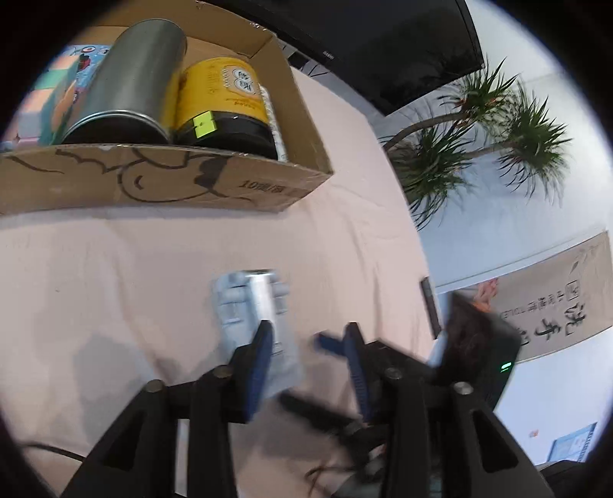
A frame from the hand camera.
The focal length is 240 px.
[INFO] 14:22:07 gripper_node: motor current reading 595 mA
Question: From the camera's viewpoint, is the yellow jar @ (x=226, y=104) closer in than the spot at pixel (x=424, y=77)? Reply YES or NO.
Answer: YES

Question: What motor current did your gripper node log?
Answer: The gripper node logged a motor current of 595 mA.

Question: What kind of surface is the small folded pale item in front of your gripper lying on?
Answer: It is lying on a surface covered with a pale pink cloth.

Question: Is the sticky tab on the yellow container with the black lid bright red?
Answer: No, the tab on that container is bright yellow-green.

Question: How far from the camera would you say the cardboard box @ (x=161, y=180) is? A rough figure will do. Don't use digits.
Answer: Thirteen centimetres

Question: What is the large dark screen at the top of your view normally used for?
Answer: A screen like that is normally used for displaying images or video.

